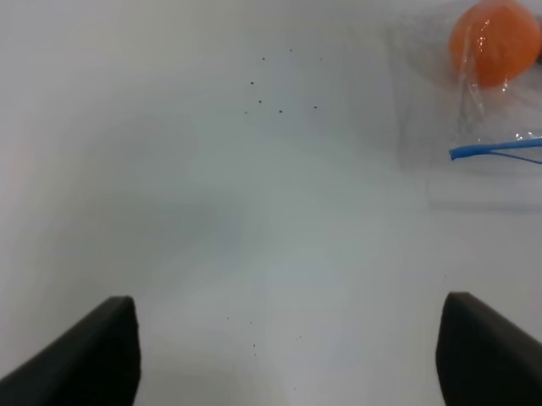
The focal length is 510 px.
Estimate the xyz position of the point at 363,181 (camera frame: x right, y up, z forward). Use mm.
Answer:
(80, 23, 465)

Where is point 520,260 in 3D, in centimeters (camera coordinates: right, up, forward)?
(19.8, -4.4, 41.9)

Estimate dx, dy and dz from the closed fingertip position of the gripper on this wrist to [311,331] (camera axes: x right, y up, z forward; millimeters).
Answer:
(23, -64, 261)

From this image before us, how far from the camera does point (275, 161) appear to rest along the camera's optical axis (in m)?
0.477

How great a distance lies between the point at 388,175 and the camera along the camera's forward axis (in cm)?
46.9

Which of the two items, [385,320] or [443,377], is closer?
[443,377]

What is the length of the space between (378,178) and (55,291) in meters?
0.288

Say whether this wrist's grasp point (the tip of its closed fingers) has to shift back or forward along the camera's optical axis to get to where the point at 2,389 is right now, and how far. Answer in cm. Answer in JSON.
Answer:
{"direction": "back", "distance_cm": 3.9}

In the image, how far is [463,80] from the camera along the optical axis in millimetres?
521

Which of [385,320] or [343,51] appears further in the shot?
[343,51]

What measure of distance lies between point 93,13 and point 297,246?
0.375 metres

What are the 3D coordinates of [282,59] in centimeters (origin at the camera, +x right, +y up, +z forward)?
(0.7, 15.7, 55.2)

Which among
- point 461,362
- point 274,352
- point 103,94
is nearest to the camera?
point 461,362

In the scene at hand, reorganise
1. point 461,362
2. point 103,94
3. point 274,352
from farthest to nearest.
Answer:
1. point 103,94
2. point 274,352
3. point 461,362

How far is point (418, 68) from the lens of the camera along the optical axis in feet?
1.793

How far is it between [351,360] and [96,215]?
24.4cm

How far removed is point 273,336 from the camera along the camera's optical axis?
0.384 metres

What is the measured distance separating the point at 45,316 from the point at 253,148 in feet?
0.743

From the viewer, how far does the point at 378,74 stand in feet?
1.777

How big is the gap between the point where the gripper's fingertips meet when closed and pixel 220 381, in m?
0.263

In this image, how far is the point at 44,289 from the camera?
40.6 centimetres

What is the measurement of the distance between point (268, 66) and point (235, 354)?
1.013 ft

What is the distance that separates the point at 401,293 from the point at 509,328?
12.28 inches

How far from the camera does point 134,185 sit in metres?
0.461

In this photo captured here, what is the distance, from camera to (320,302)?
399mm

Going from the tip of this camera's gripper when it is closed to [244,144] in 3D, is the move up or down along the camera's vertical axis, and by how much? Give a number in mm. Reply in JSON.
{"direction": "up", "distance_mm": 89}

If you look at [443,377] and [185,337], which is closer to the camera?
[443,377]
